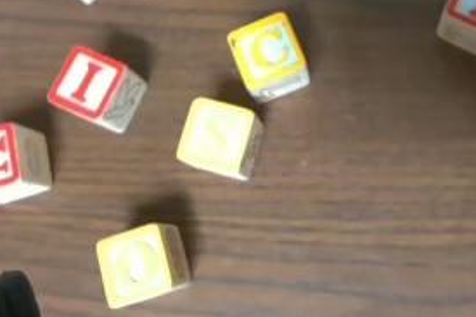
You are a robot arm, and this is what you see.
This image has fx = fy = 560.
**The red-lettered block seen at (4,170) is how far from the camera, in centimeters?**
The red-lettered block seen at (4,170) sits about 26 centimeters away.

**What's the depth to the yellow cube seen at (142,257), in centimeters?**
I'd estimate 25 centimeters.

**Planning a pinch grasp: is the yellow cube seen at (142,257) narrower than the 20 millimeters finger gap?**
no

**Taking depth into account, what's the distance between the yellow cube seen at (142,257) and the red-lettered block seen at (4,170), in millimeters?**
It comes to 80 millimeters.

